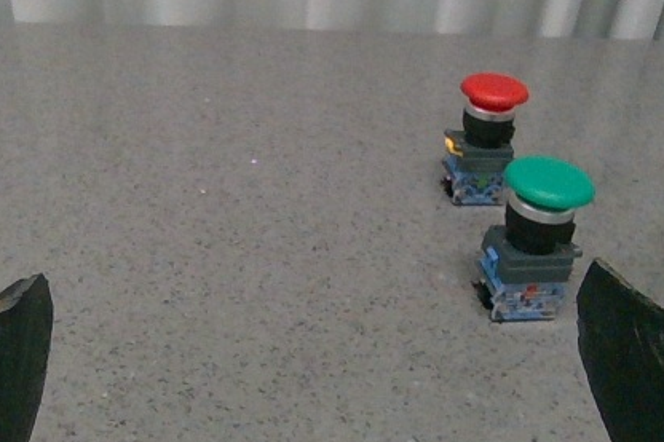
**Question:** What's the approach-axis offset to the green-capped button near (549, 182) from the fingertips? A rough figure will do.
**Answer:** 6 inches

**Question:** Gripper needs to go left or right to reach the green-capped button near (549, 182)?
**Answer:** Right

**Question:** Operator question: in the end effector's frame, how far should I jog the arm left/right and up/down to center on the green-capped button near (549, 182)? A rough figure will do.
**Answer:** Right: 5 inches, then down: 3 inches

